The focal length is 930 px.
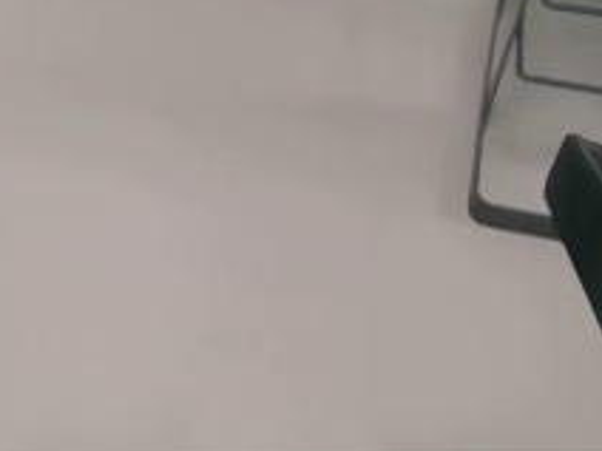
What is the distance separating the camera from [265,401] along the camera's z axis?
0.307 metres

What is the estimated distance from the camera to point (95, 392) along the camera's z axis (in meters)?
0.303

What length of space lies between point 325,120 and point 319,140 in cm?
1.2

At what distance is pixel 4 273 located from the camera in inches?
12.81

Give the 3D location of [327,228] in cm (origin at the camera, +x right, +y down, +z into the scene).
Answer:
(0.8, 0.1, 35.2)

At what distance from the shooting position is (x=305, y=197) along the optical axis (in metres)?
0.359

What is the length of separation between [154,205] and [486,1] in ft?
0.616

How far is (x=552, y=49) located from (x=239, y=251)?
0.565 ft

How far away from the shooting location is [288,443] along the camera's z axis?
300 millimetres

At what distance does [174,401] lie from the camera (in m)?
0.304

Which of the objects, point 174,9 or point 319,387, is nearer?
point 319,387

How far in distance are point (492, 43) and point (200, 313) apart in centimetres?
18.3

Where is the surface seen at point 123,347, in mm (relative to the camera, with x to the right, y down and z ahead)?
(-61, 42, 314)

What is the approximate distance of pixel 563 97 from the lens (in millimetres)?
402

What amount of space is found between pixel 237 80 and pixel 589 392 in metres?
0.182

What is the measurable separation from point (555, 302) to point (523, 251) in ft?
0.074

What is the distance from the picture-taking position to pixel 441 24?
425 millimetres

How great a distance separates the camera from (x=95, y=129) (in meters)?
0.371

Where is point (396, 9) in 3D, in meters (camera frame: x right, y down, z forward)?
(0.041, -0.097, 0.428)
